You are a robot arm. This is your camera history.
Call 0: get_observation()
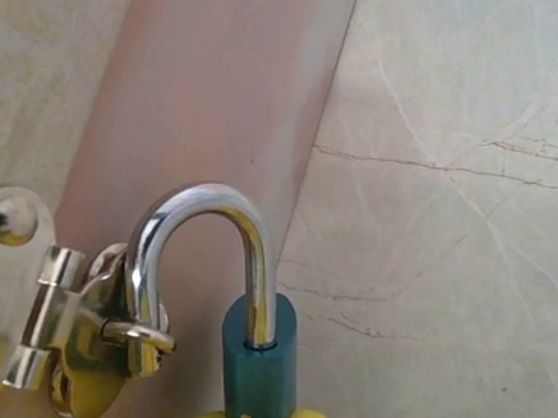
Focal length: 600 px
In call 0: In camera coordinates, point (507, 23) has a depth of 12.9 centimeters.
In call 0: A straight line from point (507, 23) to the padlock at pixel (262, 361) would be 9.2 centimeters long.
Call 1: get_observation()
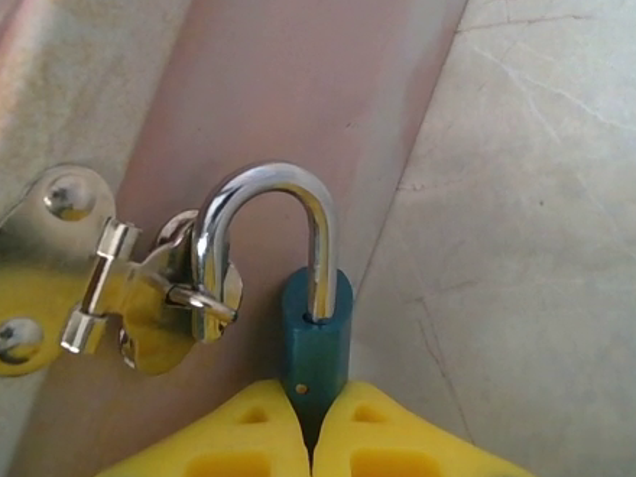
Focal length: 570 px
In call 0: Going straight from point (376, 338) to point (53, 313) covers 7.2 centimeters.
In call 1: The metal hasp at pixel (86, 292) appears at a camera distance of 6.0 centimeters.
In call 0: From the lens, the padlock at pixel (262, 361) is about 8.1 centimeters away.
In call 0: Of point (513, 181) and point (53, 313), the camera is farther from point (513, 181).
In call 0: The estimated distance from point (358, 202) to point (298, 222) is 1.3 centimeters.
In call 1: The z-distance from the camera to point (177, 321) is 7.2 centimeters.
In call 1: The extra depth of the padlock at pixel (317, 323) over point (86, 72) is 2.8 centimeters.
